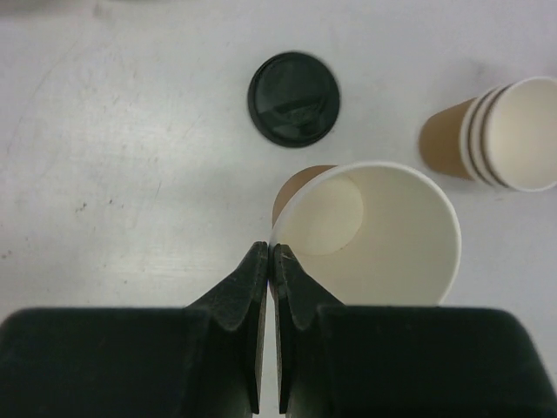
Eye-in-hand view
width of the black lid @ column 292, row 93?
3.4 inches

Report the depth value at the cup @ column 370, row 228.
8.5 inches

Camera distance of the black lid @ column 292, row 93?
12.6 inches

